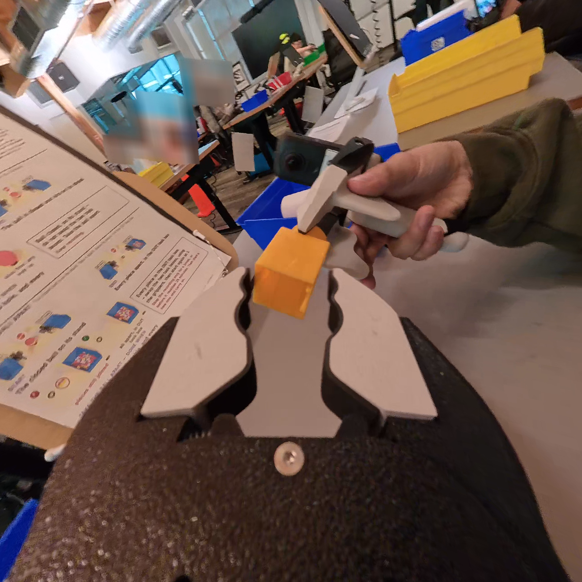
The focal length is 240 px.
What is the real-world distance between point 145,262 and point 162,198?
0.399 ft

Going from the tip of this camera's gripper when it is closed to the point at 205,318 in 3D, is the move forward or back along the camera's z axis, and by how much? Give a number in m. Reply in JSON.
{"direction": "back", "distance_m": 0.053}

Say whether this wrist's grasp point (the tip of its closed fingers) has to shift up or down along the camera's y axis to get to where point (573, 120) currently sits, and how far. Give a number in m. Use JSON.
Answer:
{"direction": "up", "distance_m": 0.135}

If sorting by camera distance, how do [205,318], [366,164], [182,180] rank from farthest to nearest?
[182,180], [366,164], [205,318]

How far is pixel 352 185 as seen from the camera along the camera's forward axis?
0.539 ft

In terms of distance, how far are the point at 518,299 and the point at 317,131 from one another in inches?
41.19

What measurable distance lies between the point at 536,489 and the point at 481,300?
182 mm

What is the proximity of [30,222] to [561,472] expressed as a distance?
56.6 centimetres

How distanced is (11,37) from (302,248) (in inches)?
283.98

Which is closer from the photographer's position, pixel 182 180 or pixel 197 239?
pixel 197 239

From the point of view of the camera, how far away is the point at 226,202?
3441mm

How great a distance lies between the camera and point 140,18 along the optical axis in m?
4.879

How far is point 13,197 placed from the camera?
29.0 centimetres

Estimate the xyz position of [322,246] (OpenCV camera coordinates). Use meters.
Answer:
(0.018, -0.025, 0.140)

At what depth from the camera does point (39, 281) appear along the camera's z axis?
0.274 meters

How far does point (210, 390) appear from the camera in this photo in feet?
0.217

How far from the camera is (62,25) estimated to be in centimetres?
347.0

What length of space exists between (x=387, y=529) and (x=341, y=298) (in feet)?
0.233

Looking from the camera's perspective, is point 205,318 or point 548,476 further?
point 548,476

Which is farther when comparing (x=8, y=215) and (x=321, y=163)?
(x=8, y=215)

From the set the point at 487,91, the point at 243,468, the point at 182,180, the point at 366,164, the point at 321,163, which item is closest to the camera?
the point at 243,468

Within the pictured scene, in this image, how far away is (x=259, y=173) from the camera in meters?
3.612

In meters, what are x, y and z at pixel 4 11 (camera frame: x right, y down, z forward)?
(-4.253, -4.145, 3.620)

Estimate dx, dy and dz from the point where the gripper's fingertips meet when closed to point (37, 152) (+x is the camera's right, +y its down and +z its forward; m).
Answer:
(-0.336, -0.173, 0.180)

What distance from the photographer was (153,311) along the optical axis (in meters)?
0.323

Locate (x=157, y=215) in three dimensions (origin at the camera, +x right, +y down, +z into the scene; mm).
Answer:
(-207, -117, 379)

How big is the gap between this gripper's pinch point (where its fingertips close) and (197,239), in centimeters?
30.9
